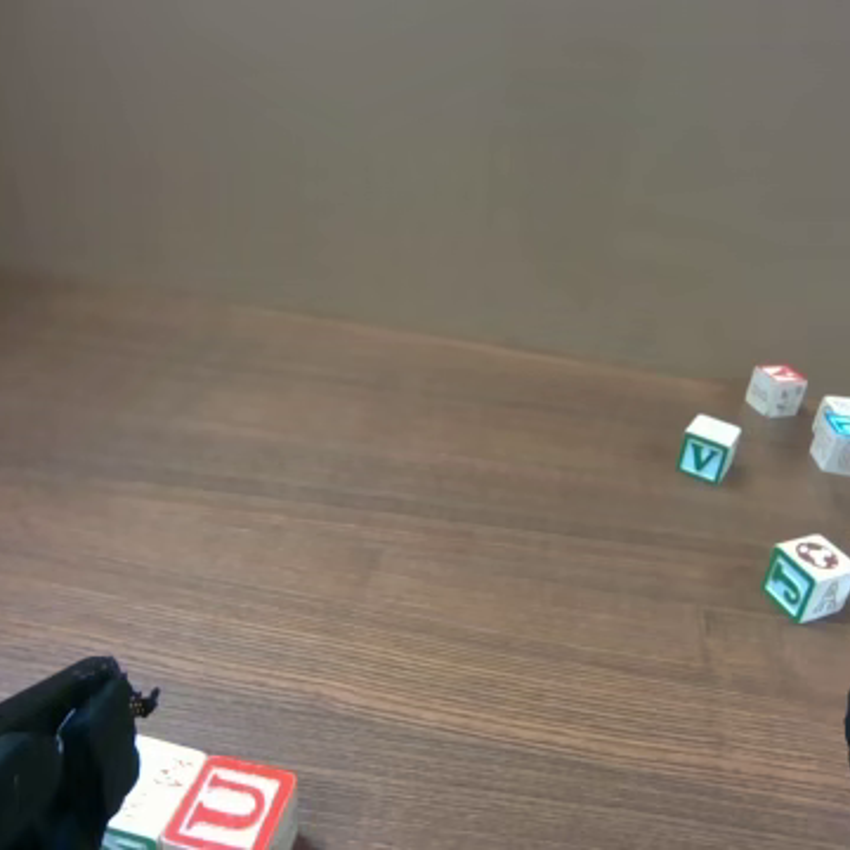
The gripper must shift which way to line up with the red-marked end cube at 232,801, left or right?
left
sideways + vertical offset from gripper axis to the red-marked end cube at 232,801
8.3 centimeters left, 13.2 centimeters down
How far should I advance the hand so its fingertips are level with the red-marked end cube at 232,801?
around 8.7 centimeters
